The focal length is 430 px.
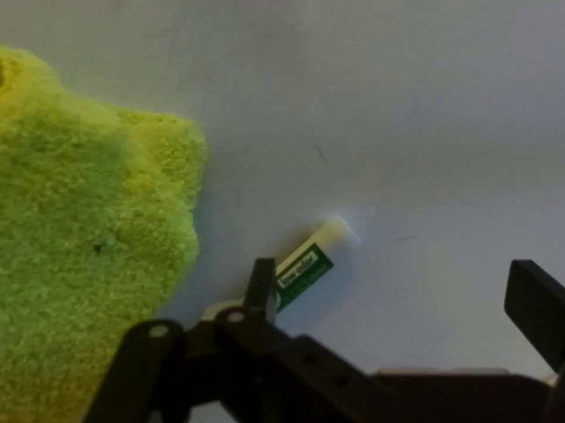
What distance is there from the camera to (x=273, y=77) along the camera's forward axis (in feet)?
0.640

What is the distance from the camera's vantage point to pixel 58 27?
18.0 centimetres

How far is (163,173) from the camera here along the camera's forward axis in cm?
16.0

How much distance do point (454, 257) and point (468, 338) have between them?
51 millimetres

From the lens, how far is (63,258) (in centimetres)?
14.0

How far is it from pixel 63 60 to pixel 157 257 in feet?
0.307

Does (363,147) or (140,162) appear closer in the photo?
(140,162)

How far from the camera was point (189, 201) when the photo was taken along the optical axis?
17.1 cm

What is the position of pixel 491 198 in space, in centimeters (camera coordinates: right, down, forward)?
(11.1, -0.7, 22.3)

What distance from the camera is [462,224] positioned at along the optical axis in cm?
22.4

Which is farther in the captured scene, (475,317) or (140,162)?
(475,317)

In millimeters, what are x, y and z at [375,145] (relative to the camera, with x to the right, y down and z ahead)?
(45, -32, 208)

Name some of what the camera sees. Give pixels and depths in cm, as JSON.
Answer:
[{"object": "marker", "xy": [307, 271], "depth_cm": 20.3}]

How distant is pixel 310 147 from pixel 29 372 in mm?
138

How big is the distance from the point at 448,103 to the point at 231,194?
0.378 ft

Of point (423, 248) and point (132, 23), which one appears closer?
point (132, 23)

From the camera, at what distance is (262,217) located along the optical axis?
0.208 m

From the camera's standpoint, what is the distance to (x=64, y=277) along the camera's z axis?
14.1 cm
